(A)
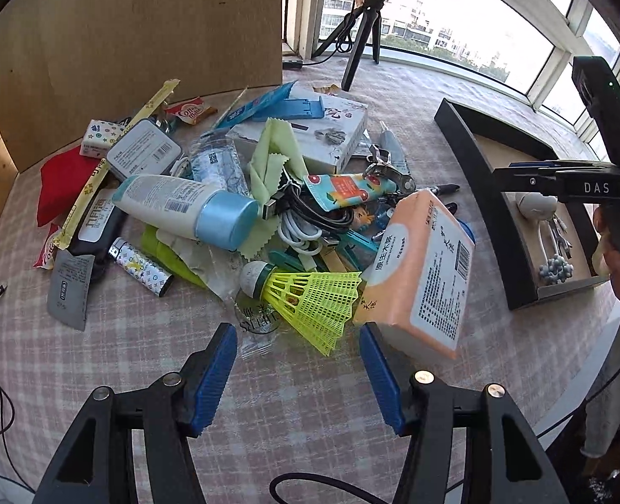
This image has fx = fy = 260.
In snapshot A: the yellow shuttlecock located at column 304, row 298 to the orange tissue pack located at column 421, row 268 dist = 8 centimeters.
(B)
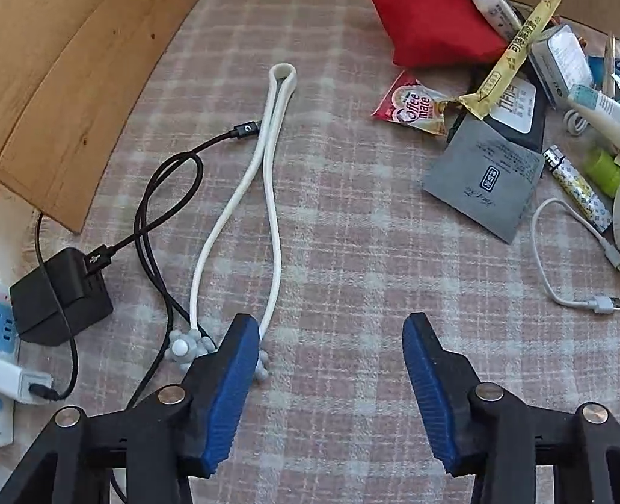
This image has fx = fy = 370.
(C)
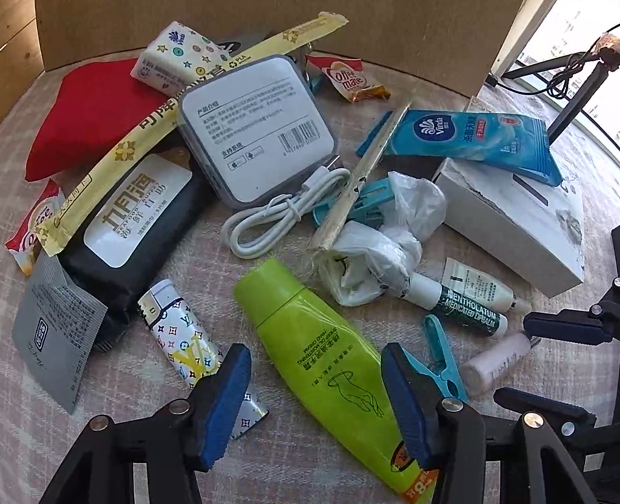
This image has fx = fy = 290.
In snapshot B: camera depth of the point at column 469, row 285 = 22 centimeters.
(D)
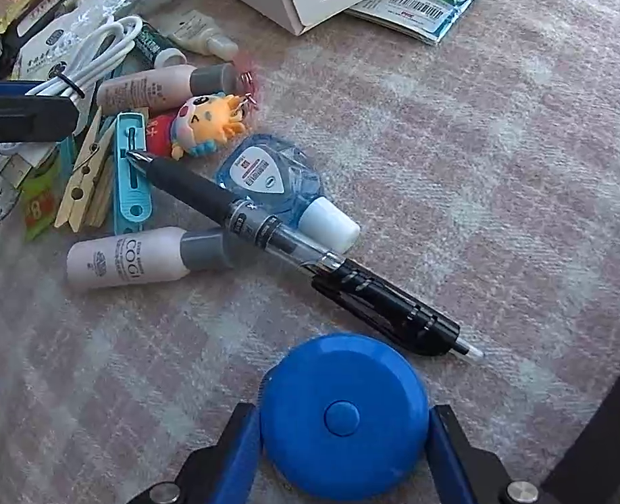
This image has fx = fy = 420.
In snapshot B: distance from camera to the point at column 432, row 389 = 8 centimeters.
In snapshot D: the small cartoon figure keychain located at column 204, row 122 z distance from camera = 17 centimeters.
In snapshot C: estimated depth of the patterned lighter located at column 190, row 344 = 12 centimeters.
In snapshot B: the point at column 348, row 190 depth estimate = 24 centimeters.
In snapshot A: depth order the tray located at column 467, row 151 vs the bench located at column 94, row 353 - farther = The tray.
